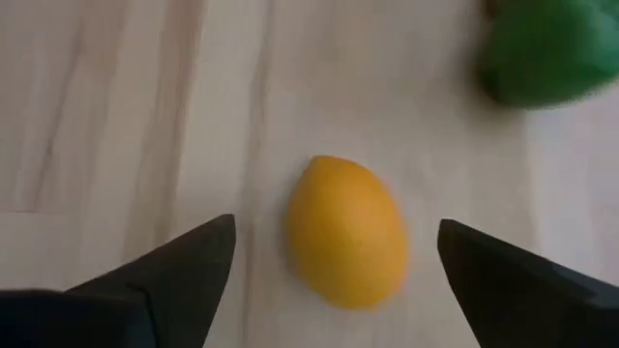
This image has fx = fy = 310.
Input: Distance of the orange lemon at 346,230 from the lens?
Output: 0.141 m
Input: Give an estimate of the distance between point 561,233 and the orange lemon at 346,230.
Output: 0.171 m
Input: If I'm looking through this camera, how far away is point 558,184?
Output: 0.220 m
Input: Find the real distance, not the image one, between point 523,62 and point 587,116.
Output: 0.100 m
